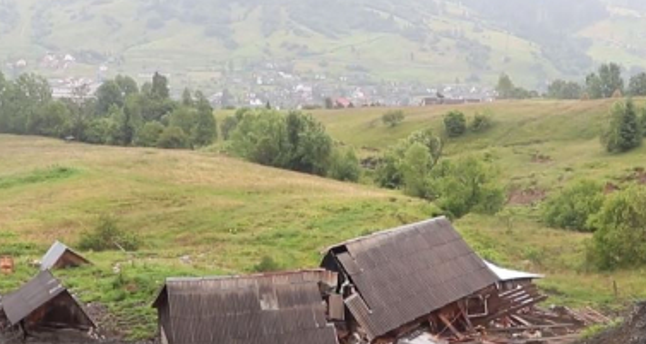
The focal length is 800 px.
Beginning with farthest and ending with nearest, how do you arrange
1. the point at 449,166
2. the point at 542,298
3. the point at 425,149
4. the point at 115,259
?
the point at 425,149 > the point at 449,166 > the point at 115,259 > the point at 542,298

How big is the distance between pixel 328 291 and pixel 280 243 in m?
17.2

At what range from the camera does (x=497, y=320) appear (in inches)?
1205

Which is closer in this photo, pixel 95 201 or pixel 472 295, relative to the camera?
pixel 472 295

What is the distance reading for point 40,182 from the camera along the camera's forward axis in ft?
221

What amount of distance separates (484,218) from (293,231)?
45.0 feet

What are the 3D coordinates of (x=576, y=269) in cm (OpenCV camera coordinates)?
(1284, 495, 4018)

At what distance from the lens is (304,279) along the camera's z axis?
26.8 m

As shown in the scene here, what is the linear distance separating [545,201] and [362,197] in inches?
577

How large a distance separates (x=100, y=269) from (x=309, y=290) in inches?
618

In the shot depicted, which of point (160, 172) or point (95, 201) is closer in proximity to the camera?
point (95, 201)

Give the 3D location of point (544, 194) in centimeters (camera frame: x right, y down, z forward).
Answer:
(1852, 188, 6660)

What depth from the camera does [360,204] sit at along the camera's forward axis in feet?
182

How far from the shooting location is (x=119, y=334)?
29.7 meters

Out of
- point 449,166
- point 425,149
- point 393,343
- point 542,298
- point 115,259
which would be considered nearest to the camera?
point 393,343

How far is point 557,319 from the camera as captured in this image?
1196 inches

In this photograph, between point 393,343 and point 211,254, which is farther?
point 211,254

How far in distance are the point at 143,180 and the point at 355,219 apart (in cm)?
2537

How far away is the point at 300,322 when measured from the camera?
25.7m

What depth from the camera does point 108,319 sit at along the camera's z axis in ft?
103

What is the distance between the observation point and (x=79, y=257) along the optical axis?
39.6 meters

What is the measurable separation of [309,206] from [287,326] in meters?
30.2

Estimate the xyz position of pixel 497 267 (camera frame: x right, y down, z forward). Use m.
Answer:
(7.65, 4.21, 34.79)
